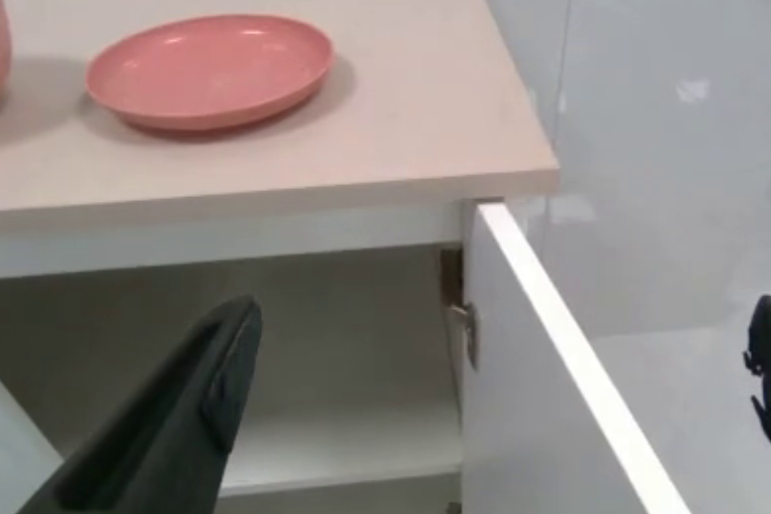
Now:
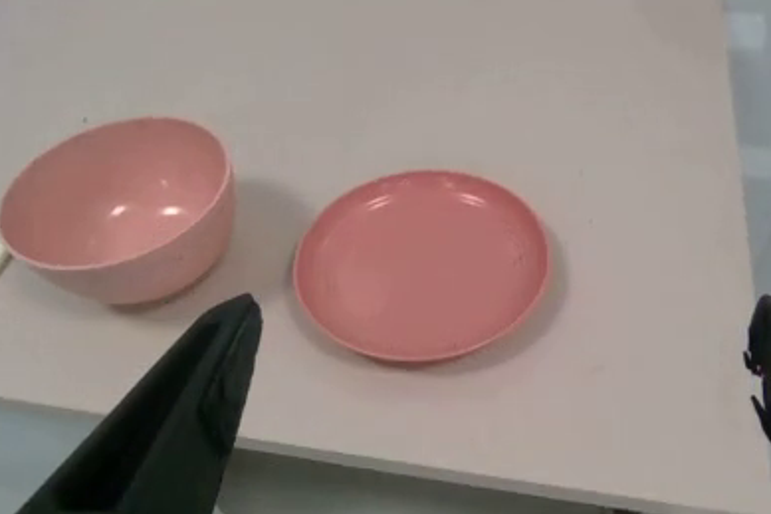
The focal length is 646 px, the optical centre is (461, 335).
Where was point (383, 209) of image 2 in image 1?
[179, 44]
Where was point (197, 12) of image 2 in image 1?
out of view
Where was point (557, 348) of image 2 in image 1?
[352, 99]
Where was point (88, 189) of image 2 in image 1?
out of view
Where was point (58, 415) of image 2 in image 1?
out of view
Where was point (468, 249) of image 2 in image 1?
[258, 60]
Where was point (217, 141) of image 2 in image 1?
out of view
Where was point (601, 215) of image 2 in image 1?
[375, 30]
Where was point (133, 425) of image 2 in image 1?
on the gripper
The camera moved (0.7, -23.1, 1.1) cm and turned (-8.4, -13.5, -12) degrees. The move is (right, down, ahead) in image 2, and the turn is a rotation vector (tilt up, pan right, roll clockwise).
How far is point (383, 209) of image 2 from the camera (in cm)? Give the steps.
In image 1: (179, 44)
Lens distortion: small
With the camera's turn undone = (179, 44) rotated by (8.4, 13.5, 12) degrees = (406, -95)
Shift in y = -95 - 209 = -304 px
Pixels from centre = -95 - 335 = -430 px
Depth = (focal length * move down - pixels from centre * move ahead) / shift = (646 * (-23.1) - (-430) * 1.1) / (-304) = (-14922.6 - (-473)) / (-304) = -14449.6 / (-304) = 47.5 cm
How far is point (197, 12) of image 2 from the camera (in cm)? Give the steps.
In image 1: out of view, so can't triangulate
Estimated depth: about 68.2 cm
